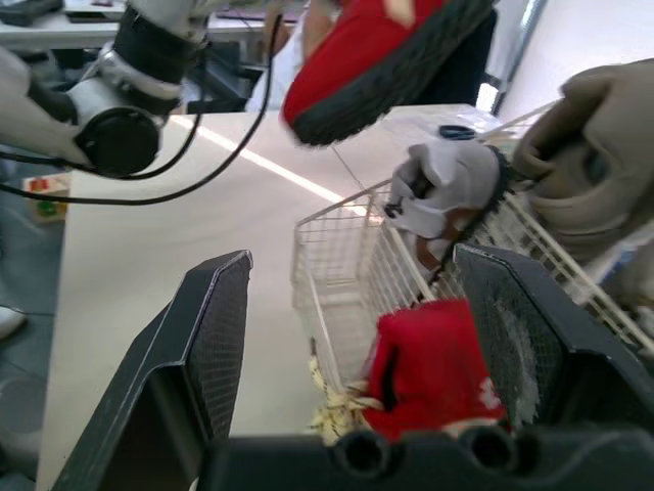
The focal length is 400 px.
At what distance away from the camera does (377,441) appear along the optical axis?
50 millimetres

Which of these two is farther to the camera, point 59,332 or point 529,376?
point 59,332

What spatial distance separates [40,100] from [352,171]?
40.3 centimetres

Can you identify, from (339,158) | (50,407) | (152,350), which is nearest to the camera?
(152,350)

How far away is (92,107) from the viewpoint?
306 mm

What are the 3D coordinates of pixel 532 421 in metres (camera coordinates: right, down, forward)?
(0.035, 0.031, 0.067)

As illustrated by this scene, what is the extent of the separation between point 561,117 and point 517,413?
20.4 centimetres

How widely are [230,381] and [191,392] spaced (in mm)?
17

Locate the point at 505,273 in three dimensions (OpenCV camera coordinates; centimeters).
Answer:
(3.5, 0.6, 7.7)

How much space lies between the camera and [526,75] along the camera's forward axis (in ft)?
3.40

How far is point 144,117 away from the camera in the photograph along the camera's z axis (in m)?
0.32

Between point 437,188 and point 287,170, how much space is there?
1.164 ft

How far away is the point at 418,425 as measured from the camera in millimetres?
169

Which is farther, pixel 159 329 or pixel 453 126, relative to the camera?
pixel 453 126

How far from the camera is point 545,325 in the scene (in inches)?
2.51

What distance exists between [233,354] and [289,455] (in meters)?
0.04

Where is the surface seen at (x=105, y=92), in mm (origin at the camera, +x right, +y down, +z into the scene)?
(-176, -118, 313)

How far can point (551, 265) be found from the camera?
244 millimetres

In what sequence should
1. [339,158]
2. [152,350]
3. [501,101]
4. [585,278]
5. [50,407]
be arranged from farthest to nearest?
[501,101] → [339,158] → [50,407] → [585,278] → [152,350]

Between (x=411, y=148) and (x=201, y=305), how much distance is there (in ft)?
0.76

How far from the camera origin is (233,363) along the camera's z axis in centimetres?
8.2

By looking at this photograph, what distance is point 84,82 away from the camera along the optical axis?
323 mm

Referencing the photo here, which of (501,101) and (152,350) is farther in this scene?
(501,101)
